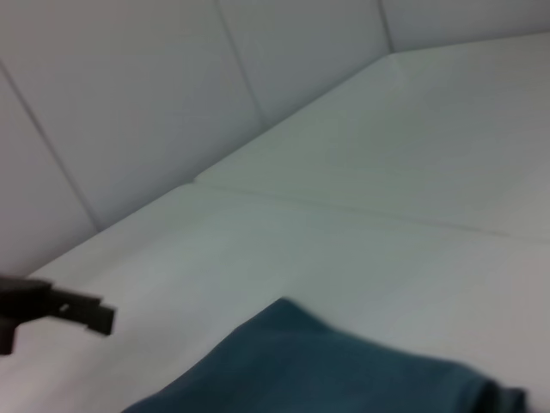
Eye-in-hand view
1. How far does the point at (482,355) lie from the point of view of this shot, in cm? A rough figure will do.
37 cm
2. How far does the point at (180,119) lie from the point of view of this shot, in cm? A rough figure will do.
96 cm
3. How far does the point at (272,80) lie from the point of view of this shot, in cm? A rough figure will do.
107 cm
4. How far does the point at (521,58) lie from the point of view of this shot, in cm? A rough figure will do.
87 cm
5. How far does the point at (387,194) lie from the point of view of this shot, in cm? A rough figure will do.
62 cm
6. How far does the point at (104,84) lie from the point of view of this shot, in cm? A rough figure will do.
87 cm
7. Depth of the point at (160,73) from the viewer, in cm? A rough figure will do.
92 cm
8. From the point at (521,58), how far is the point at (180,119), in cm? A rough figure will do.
60 cm
